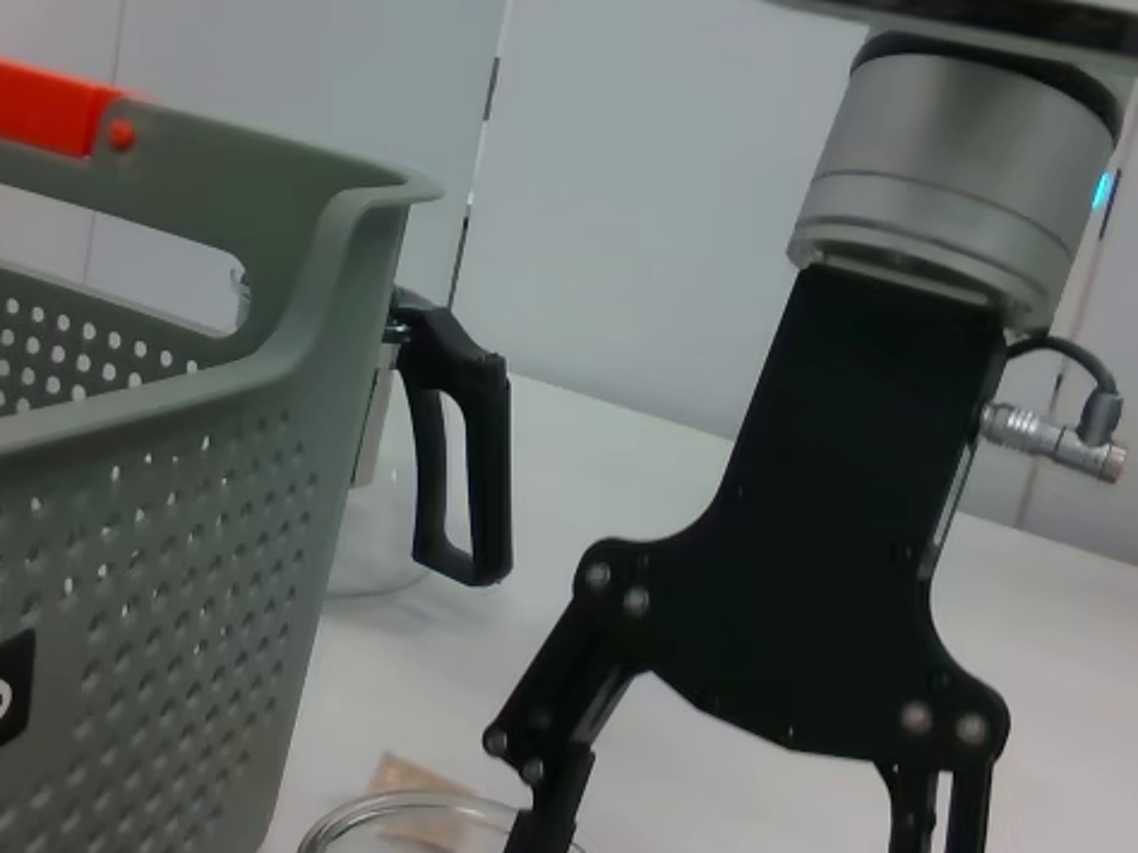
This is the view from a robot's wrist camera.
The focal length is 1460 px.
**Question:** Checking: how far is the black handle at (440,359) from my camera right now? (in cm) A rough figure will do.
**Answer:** 56cm

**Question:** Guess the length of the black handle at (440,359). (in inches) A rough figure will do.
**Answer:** 4in

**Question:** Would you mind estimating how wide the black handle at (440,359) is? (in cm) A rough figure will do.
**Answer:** 4cm

